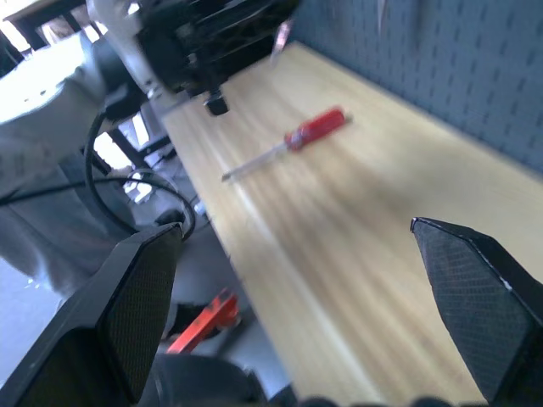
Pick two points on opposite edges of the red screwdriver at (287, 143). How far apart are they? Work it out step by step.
Actual size ≈ 18.2 cm
Endpoints: (222, 179), (343, 113)
Size in the image = √((343 − 222)² + (179 − 113)²) = 138 px
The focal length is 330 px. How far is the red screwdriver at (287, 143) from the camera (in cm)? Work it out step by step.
Depth = focal length × actual size / size in the image = 330 × 18.2 / 138 = 43.5 cm
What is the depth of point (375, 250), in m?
0.317
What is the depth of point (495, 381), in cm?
6.7
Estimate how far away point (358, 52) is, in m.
0.531
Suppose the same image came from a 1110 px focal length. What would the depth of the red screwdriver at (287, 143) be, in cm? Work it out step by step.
Depth = focal length × actual size / size in the image = 1110 × 18.2 / 138 = 146.4 cm
